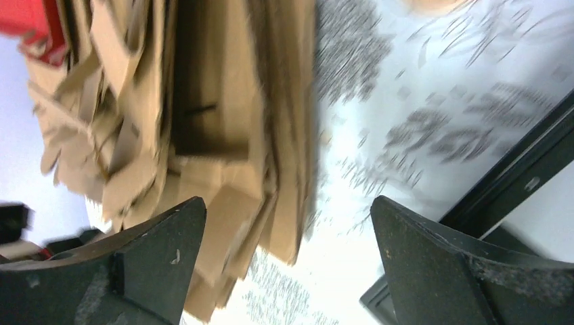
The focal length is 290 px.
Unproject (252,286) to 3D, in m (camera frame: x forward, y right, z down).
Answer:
(0.262, -0.033, 0.108)

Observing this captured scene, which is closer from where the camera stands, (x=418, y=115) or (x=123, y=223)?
(x=418, y=115)

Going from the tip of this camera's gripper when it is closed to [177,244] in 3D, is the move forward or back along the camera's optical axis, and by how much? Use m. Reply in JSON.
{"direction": "back", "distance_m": 0.036}

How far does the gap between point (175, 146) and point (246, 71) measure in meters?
0.096

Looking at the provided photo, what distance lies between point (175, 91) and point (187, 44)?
40 millimetres

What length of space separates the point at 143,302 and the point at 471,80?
152 millimetres

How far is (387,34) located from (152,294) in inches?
5.94

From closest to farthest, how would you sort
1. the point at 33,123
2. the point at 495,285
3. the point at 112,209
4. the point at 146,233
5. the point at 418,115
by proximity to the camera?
the point at 495,285
the point at 146,233
the point at 418,115
the point at 112,209
the point at 33,123

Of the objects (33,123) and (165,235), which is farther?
(33,123)

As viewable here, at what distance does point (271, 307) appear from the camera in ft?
0.825

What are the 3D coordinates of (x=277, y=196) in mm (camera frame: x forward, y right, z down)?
(188, -8, 20)

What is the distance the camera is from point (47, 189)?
22.48 inches

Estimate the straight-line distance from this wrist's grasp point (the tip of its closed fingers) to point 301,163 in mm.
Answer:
36

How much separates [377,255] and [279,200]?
0.069m

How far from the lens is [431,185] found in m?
0.147

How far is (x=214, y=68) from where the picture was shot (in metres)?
0.182

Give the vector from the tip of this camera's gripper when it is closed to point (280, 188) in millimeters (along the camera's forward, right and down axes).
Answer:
(38, -5, -4)

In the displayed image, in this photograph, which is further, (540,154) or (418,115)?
(418,115)

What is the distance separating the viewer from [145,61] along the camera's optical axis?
15.8cm

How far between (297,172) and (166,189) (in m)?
0.156

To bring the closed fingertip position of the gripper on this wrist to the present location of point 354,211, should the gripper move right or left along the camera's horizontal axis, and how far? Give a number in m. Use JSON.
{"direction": "right", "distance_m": 0.040}

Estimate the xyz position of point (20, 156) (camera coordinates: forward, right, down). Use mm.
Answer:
(535, -498, -18)

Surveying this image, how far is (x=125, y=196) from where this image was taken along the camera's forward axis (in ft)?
0.615

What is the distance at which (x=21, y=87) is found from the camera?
522 millimetres

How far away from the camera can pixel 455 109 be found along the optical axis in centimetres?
13.4

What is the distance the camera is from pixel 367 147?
165mm

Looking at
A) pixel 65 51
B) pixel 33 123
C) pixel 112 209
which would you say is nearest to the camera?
pixel 112 209
